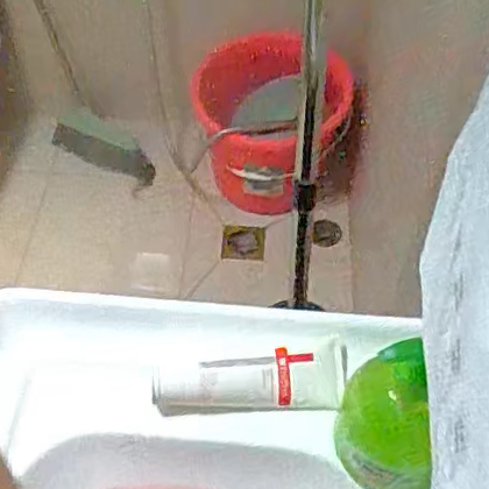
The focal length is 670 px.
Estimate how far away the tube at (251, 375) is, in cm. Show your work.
Edge pixels: (152, 380), (348, 373)
Actual size ≈ 16.9 cm
Apparent size = sqrt((348 - 152)^2 + (380 - 373)^2) = 196 px
Depth = focal length * actual size / apparent size = 670 * 16.9 / 196 = 57.8 cm
